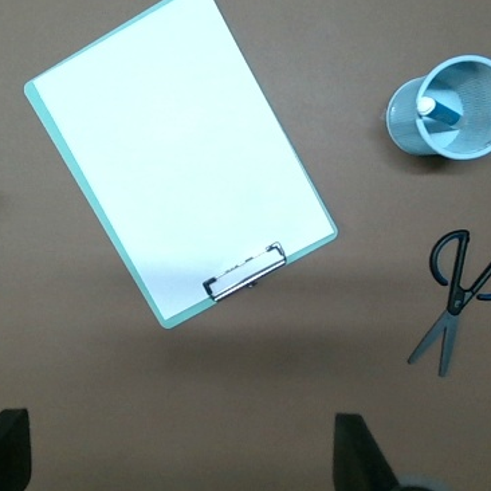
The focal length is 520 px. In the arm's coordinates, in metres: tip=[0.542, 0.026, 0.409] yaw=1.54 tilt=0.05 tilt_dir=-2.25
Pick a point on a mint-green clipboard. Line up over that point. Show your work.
Mint-green clipboard: pixel (156, 114)
Where the gripper would land: (221, 259)
Gap right in the image ≈ -0.067 m
Gap up in the image ≈ 0.157 m
Image right, in the arm's axes = (cos(yaw), sin(yaw)) = (cos(1.54), sin(1.54)) = (0.031, 1.000)
Image up, in the arm's axes = (-sin(yaw), cos(yaw)) = (-1.000, 0.031)
Move = gap right * image right + gap up * image up = -0.067 * (0.031, 1.000) + 0.157 * (-1.000, 0.031) = (-0.159, -0.062) m
New position = tip + move = (0.542, 0.026) + (-0.159, -0.062) = (0.383, -0.036) m
Length of the move = sqrt((-0.159)^2 + (-0.062)^2) = 0.171 m
Lined up before moving (within 0.02 m)? 0.171 >= 0.02, so no
